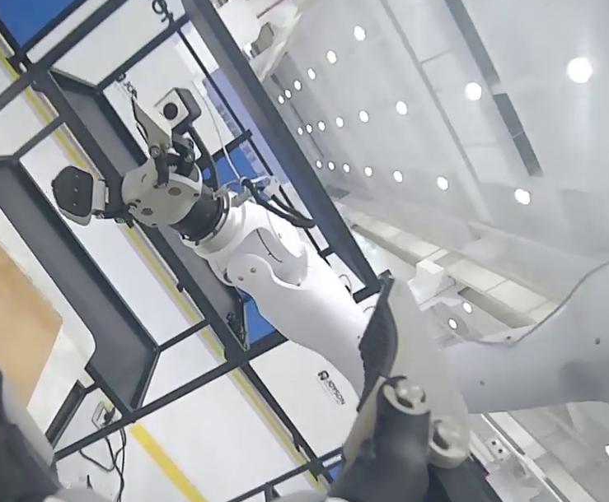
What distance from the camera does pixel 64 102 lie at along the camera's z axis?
0.70 m

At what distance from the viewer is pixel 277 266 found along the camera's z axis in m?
0.46

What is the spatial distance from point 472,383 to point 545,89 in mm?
5122

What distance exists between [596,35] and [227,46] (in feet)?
14.90

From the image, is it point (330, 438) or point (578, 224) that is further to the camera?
point (578, 224)

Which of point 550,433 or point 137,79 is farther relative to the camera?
point 550,433

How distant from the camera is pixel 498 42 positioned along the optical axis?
15.728 feet

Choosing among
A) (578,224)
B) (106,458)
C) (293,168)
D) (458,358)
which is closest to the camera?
(458,358)

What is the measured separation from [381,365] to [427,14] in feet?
19.00

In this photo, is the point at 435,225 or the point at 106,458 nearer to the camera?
the point at 106,458

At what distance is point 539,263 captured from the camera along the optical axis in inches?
218.49

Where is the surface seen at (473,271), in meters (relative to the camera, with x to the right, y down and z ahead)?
(2.119, 0.277, 5.736)

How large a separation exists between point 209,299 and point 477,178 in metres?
5.57

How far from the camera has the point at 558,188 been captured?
526.8 cm

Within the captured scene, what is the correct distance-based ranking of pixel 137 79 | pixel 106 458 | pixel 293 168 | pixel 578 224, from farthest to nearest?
pixel 578 224, pixel 137 79, pixel 106 458, pixel 293 168

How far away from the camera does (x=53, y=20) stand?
2415 mm

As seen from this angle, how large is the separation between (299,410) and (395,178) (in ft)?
13.18

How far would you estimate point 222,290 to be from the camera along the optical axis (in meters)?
1.06

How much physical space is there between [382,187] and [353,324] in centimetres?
611.7

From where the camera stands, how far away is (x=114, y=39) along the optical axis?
2.55 meters

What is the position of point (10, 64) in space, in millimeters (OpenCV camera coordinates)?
(-2051, -1366, 2386)

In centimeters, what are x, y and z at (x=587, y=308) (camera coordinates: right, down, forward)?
(26.4, 5.5, 43.8)

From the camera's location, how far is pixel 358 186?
20.945ft
